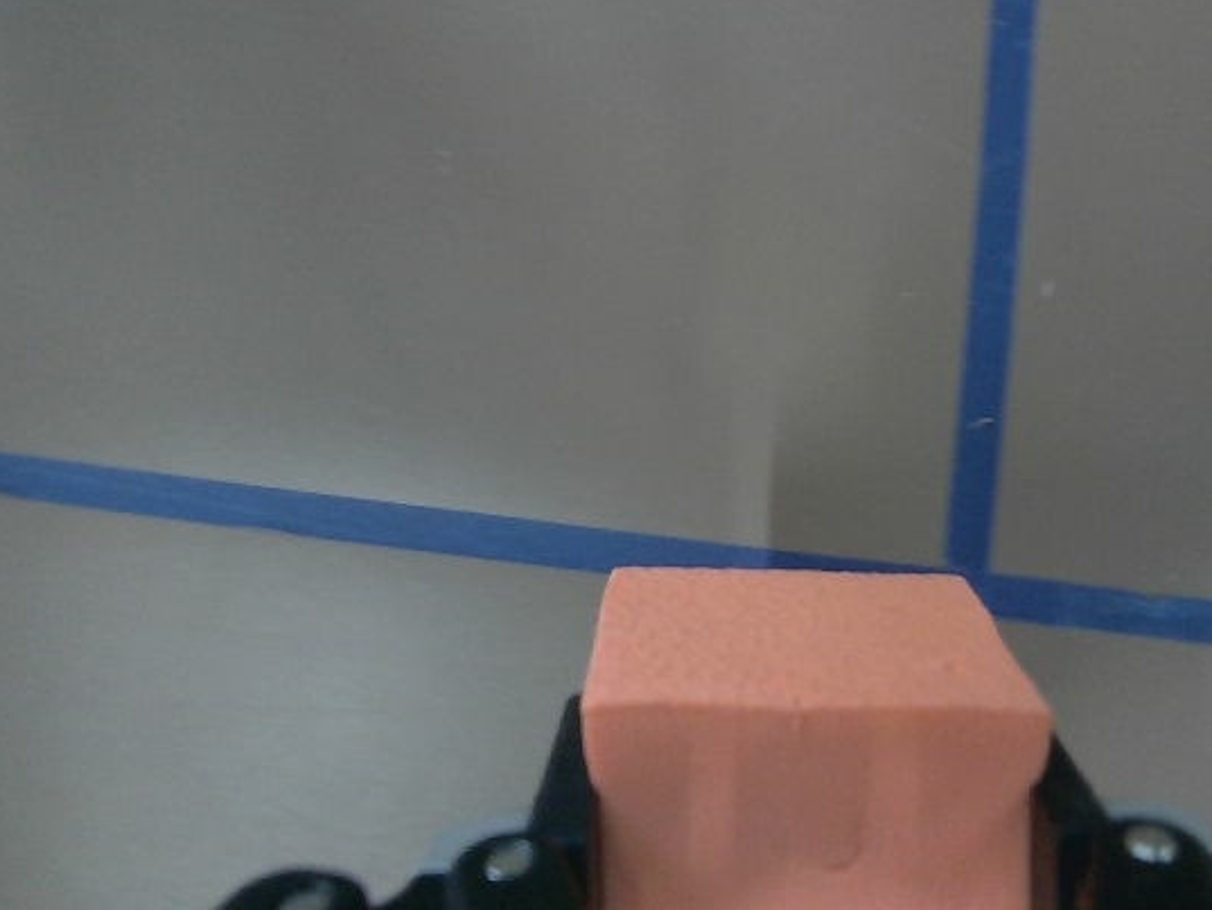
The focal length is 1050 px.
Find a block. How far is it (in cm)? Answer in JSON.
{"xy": [811, 739], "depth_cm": 12.9}
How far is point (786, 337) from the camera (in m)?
0.230
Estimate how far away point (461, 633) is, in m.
0.233
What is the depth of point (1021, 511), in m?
0.226
